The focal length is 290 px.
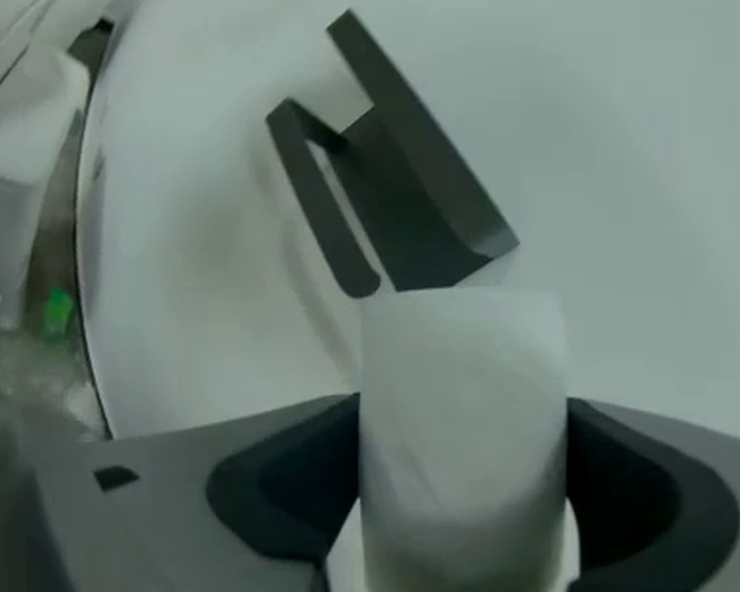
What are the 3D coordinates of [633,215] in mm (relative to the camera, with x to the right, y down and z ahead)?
(180, -53, 143)

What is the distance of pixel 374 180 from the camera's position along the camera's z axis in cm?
23.2

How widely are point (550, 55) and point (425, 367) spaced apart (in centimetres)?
27.1

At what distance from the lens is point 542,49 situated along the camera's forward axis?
16.7 centimetres

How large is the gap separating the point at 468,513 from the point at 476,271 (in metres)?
0.16

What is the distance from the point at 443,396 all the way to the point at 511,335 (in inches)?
0.90

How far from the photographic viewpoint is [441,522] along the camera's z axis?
6.9cm

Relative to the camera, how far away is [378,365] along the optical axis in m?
0.08

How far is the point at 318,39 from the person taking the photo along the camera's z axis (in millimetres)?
282

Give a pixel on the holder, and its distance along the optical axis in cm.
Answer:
[402,187], 22.1 cm

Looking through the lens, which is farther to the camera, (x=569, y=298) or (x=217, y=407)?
(x=217, y=407)

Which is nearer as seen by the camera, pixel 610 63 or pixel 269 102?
pixel 610 63

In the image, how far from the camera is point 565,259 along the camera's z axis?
17.1 centimetres

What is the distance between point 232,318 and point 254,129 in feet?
0.71

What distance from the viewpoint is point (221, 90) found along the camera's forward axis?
0.36 meters

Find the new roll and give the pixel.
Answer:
[462, 478]

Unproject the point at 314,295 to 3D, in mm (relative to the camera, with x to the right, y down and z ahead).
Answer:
(-52, -1, 285)

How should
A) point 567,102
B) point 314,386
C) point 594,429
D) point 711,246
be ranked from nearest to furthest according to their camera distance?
1. point 594,429
2. point 711,246
3. point 567,102
4. point 314,386

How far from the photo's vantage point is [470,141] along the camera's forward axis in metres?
0.20
